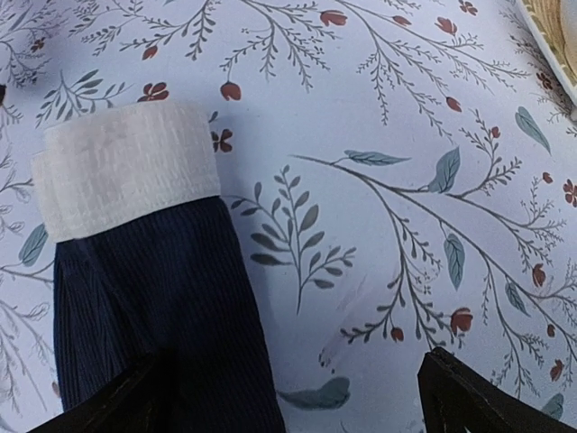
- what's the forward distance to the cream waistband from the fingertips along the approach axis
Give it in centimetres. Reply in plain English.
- Around 1.6 centimetres forward.
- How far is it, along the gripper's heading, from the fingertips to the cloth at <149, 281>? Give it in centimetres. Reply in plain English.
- Roughly 0.7 centimetres.
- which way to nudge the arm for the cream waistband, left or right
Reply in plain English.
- Looks like left.
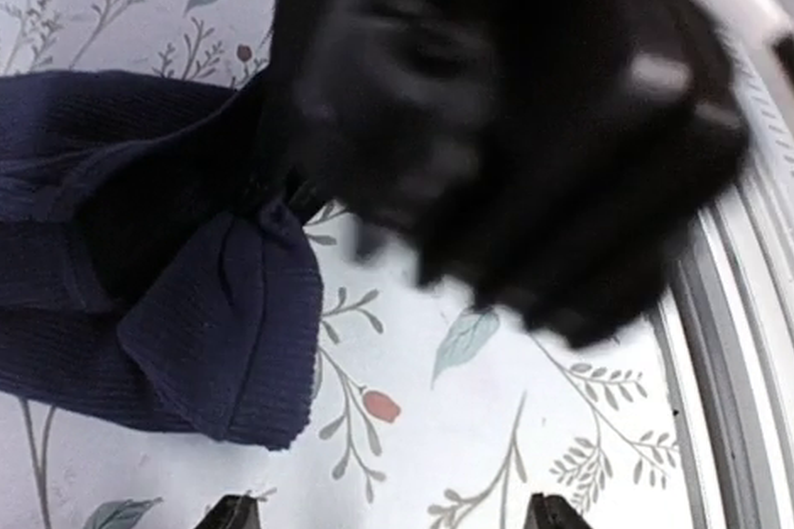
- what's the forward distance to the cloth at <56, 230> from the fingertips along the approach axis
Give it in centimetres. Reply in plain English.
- Around 4.9 centimetres forward.
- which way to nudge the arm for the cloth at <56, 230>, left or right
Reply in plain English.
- Looks like left.
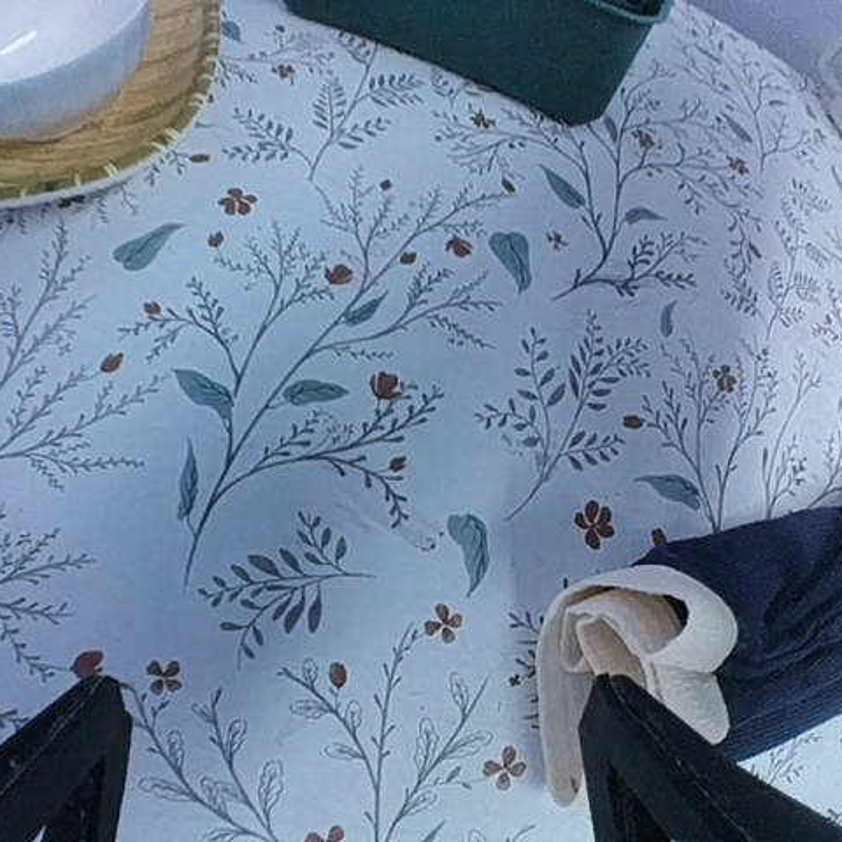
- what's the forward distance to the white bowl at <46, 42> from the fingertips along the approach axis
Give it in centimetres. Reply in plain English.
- Around 23.4 centimetres forward.
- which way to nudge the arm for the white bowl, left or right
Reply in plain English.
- Looks like left.
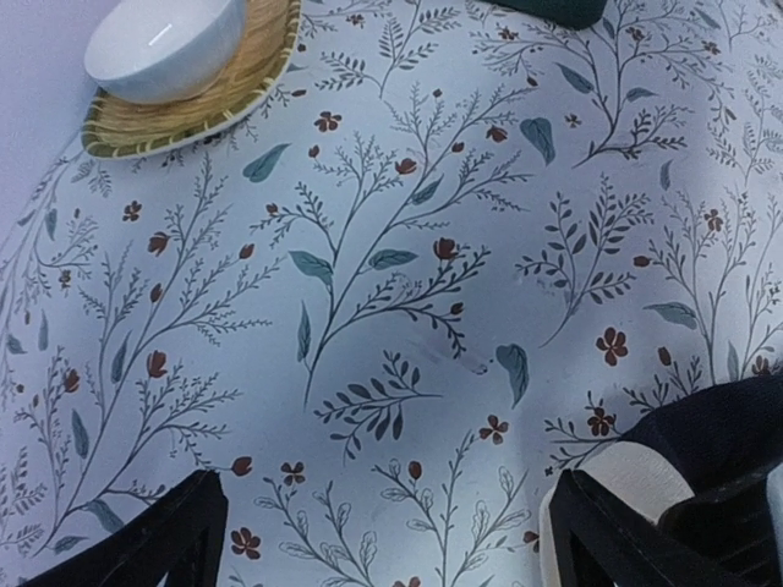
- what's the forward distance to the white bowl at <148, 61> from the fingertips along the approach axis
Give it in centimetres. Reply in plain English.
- Around 16.1 centimetres forward.
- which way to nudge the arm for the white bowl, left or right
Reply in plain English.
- Looks like left.
